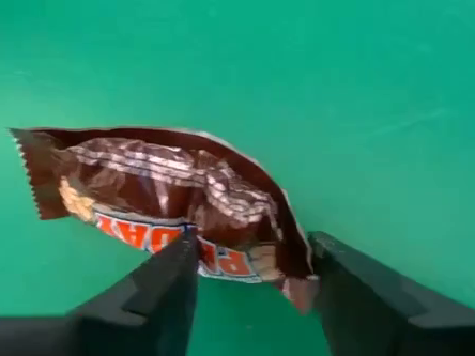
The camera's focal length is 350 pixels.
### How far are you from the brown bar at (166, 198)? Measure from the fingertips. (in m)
0.032

